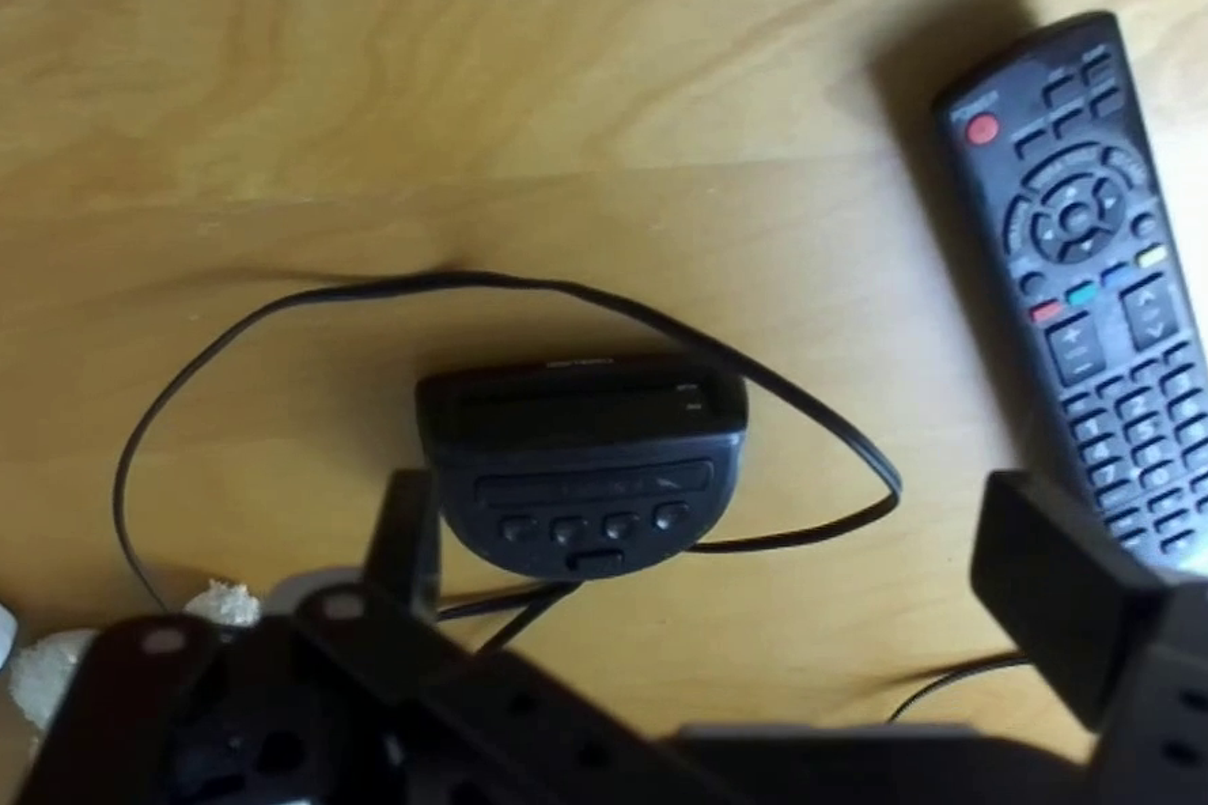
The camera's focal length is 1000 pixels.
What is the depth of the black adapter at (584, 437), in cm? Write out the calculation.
Actual size ≈ 6.7 cm
Opposite edges: (578, 359), (597, 579)
Size in the image = √((597 - 578)² + (579 - 359)²) = 221 px
Depth = focal length × actual size / size in the image = 1000 × 6.7 / 221 = 30.3 cm
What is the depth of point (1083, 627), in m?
0.131
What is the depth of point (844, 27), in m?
0.271
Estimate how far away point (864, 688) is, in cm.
38.6
